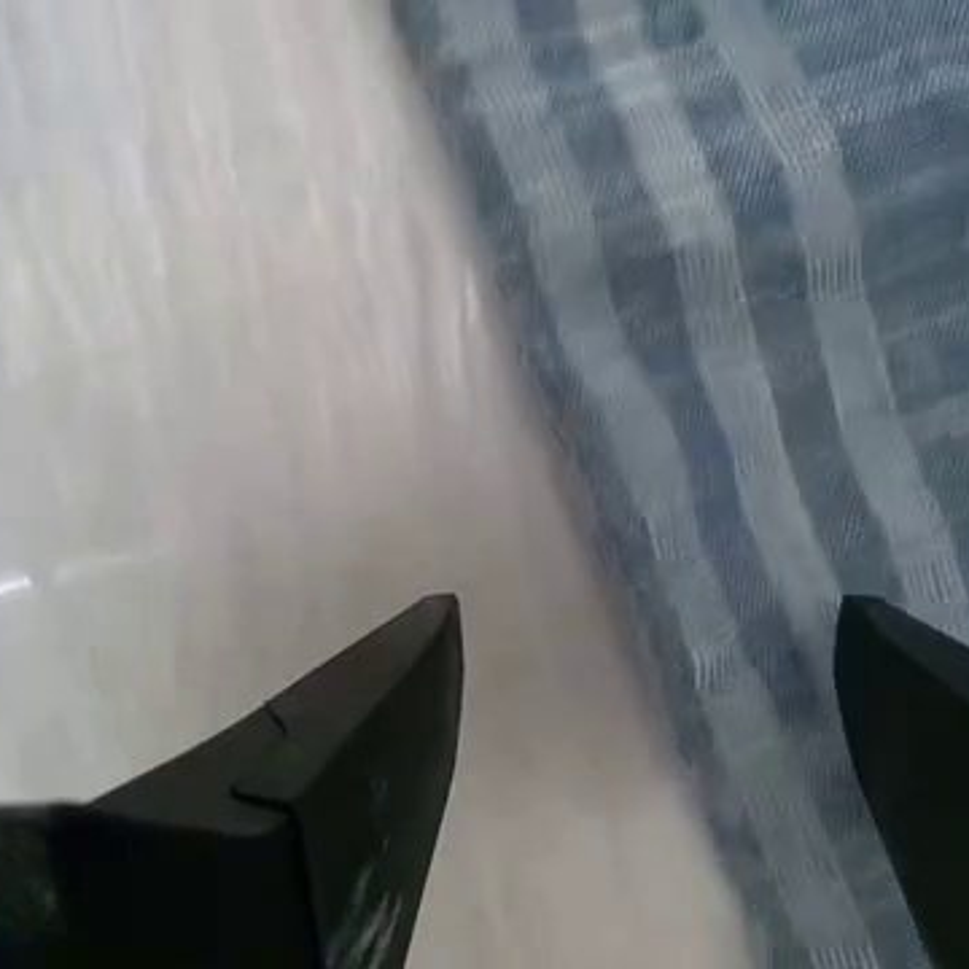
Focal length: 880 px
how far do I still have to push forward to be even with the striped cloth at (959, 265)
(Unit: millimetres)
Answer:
That'd be 21 millimetres.
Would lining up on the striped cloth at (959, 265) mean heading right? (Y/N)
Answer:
Y
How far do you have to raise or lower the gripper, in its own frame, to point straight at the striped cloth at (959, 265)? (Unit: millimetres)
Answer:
Move 43 millimetres up.
